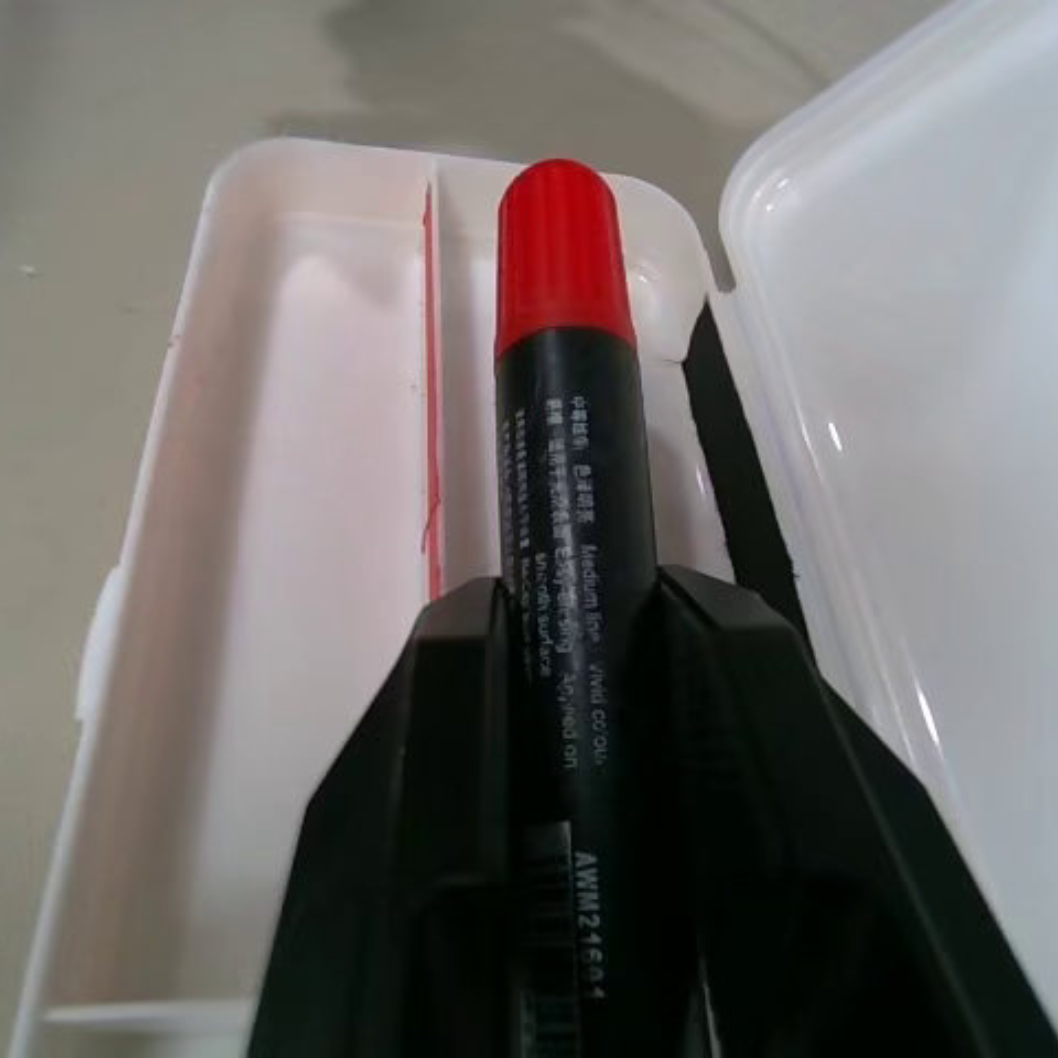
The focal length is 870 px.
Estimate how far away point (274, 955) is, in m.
0.057
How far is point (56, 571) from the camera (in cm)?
12.4
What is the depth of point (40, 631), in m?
0.120
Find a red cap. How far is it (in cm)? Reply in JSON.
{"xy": [560, 276], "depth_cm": 10.8}
